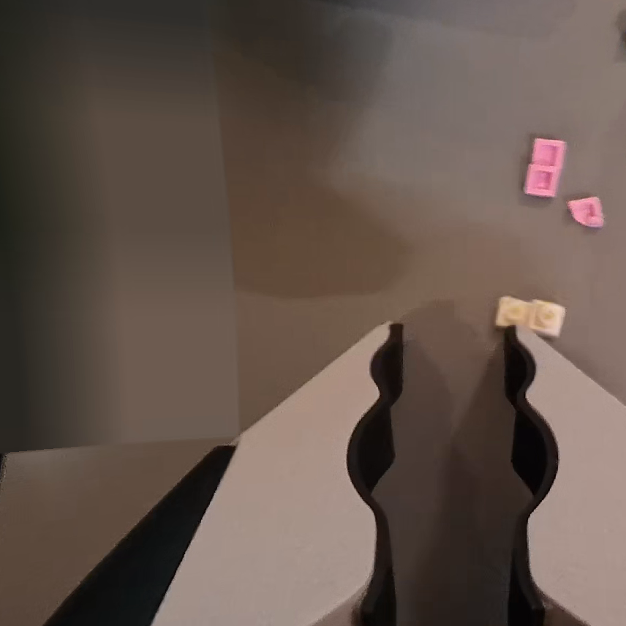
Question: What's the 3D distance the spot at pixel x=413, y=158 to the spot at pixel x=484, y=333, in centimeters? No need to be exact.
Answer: 6 centimeters

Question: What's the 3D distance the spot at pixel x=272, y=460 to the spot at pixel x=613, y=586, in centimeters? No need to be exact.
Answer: 5 centimeters

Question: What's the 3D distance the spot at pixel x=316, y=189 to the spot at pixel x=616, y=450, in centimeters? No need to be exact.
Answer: 13 centimeters

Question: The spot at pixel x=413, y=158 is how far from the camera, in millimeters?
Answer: 179 millimeters

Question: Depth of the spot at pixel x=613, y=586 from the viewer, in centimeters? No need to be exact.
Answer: 6 centimeters

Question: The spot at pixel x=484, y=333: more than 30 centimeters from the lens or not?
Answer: nope

